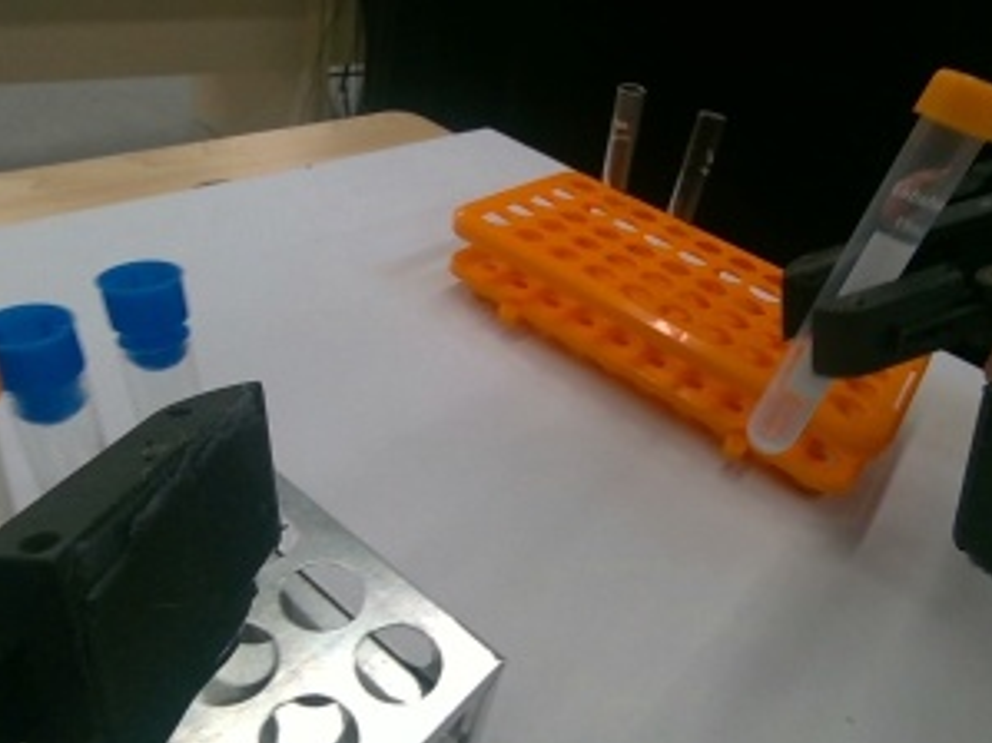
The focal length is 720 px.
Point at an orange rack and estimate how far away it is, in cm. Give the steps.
Position in the image: (595, 273)
Endpoints: (484, 198), (887, 443)
Size in the image = sqrt((887 - 484)**2 + (443 - 198)**2) = 472 px
Real size ~ 24.1 cm
Depth = focal length * real size / size in the image = 720 * 24.1 / 472 = 36.8 cm
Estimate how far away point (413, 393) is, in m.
0.338
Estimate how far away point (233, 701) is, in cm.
13.8
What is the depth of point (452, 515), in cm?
28.5
